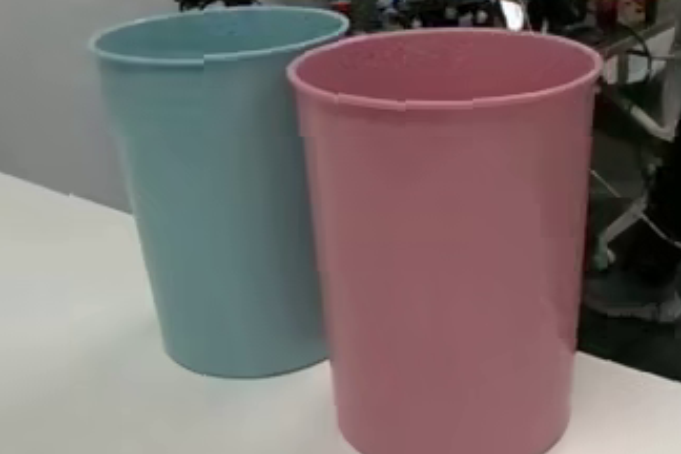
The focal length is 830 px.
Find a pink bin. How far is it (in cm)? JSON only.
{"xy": [446, 251], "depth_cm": 40.2}
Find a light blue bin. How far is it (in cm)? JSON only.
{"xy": [217, 207], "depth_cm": 50.8}
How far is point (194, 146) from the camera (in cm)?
48.7
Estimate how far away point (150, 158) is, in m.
0.499
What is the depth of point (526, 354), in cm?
44.1
